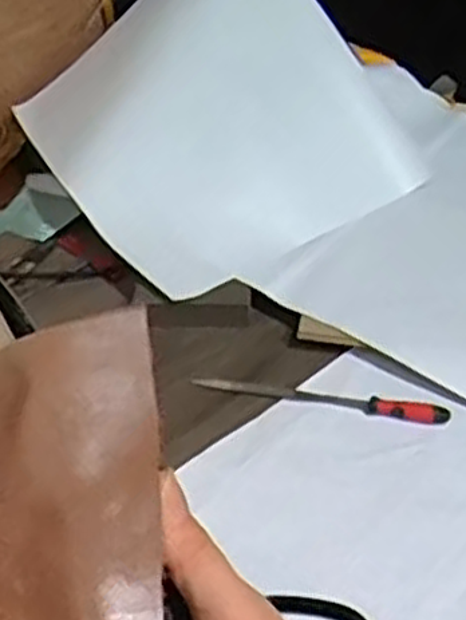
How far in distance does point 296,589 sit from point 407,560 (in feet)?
0.257

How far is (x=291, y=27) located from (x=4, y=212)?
0.328m

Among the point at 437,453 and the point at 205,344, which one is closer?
the point at 437,453

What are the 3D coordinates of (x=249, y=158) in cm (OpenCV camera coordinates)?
(1.5, -13.6, 82.1)

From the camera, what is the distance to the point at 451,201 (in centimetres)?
87.5

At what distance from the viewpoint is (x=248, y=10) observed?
86.9cm

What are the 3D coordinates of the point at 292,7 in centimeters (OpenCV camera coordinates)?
(5.9, -29.5, 89.2)

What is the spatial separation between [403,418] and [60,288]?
33.0 cm

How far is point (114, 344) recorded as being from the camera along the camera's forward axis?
25.1 cm

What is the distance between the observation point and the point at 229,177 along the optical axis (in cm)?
81.1

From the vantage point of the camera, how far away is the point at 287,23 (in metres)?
0.879

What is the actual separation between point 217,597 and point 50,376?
11.8 cm

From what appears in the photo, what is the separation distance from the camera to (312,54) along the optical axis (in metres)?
0.873

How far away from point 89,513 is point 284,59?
2.281 feet

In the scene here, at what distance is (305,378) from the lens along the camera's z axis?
2.397 ft

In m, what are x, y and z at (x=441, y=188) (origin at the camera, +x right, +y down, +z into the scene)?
(0.203, -0.119, 0.880)

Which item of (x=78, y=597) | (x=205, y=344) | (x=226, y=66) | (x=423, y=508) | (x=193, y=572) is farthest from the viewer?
(x=226, y=66)

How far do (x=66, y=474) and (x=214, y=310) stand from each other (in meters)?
0.524

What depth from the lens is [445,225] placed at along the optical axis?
85.7cm

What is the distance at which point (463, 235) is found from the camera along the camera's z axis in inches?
33.53

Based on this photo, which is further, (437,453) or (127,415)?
(437,453)

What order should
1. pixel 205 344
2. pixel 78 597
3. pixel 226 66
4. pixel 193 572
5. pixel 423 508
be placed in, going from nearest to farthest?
1. pixel 78 597
2. pixel 193 572
3. pixel 423 508
4. pixel 205 344
5. pixel 226 66

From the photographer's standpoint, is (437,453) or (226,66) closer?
(437,453)
